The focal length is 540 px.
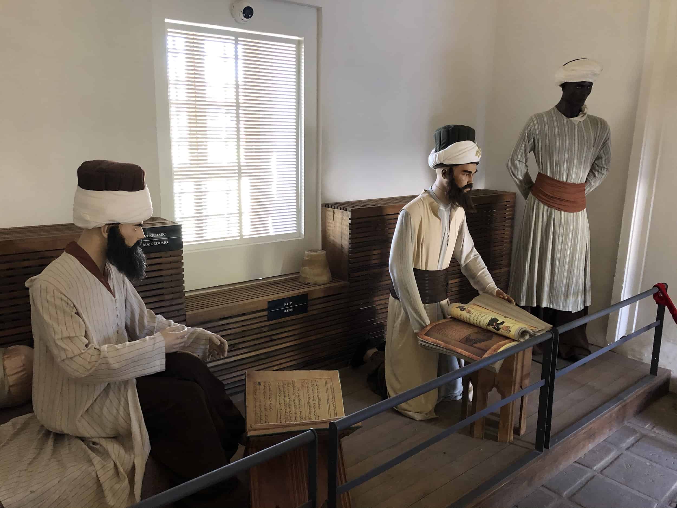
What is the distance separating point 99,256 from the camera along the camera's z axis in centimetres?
191

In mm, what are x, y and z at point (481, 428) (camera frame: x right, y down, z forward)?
(712, 869, 2668)

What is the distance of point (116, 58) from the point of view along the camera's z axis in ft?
8.48

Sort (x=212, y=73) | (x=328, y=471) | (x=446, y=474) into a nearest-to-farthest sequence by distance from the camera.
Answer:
1. (x=328, y=471)
2. (x=446, y=474)
3. (x=212, y=73)

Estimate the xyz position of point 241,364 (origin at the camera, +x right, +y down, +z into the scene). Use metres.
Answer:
(-0.54, 0.62, 3.00)

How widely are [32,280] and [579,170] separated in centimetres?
303

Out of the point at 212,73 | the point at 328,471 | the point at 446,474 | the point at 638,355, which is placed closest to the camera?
the point at 328,471

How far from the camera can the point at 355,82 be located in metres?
3.53

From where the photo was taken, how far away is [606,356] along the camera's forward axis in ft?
12.2

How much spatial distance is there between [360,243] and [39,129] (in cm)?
184

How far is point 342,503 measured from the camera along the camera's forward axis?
2.05 meters

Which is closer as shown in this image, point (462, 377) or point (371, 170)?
point (462, 377)

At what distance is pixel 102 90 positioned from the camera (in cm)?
257

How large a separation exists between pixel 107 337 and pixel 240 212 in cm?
140

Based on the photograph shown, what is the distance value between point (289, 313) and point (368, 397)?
26.0 inches

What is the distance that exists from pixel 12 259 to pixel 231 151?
1.33m

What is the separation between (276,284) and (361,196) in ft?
3.07

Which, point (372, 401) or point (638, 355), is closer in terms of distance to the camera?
point (372, 401)

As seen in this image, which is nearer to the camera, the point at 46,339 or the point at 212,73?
the point at 46,339

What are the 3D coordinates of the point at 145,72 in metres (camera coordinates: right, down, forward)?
(-0.96, -0.91, 2.68)

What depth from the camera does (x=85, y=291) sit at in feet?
5.97

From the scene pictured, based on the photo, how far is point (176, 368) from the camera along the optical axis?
204 centimetres

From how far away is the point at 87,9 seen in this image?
8.12 feet
